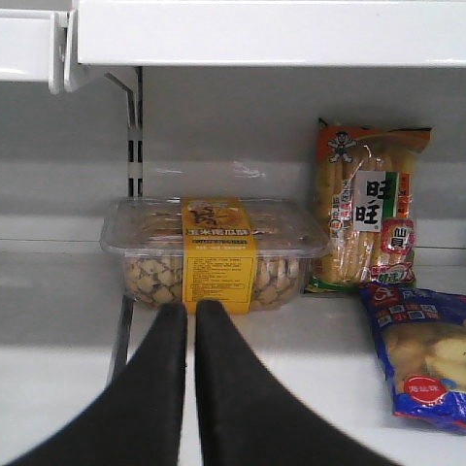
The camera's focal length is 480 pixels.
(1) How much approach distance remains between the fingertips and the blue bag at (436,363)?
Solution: roughly 22.7cm
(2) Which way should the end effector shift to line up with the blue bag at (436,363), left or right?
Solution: right
